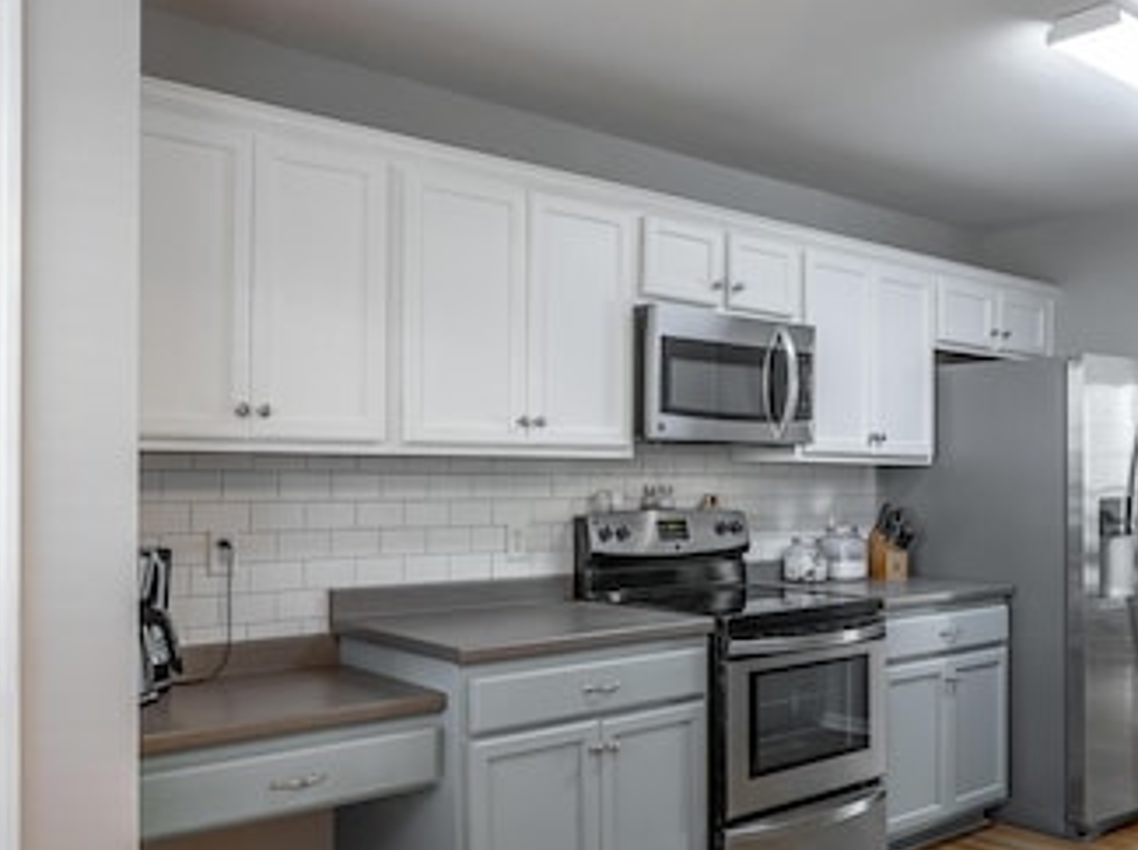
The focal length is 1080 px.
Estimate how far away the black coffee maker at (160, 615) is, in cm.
246.5
